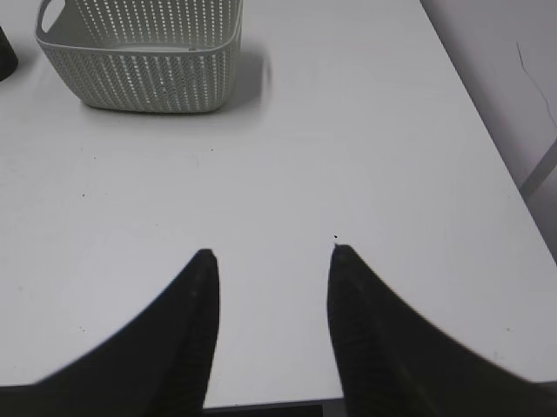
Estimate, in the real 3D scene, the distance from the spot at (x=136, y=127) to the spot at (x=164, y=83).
approx. 0.066 m
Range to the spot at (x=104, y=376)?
approx. 0.064 m
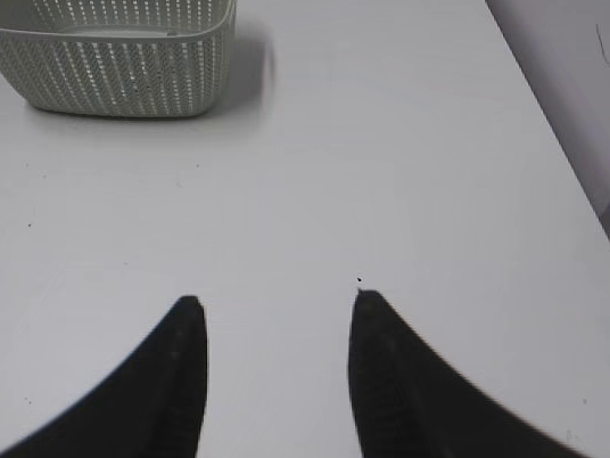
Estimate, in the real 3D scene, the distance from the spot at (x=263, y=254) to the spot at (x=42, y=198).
approx. 0.178 m
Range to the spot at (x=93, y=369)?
approx. 0.345 m
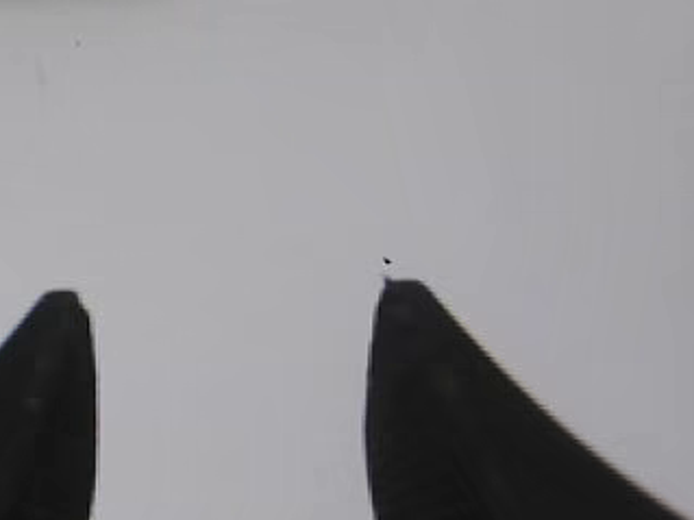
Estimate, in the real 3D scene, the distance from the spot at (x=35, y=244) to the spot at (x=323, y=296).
approx. 0.106 m
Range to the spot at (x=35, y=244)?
approx. 0.383 m
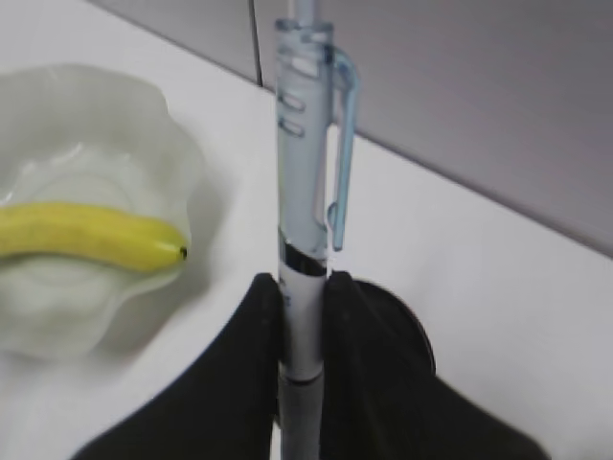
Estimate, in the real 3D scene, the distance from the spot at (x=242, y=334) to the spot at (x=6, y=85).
approx. 0.364 m
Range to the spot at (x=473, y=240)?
approx. 0.343 m
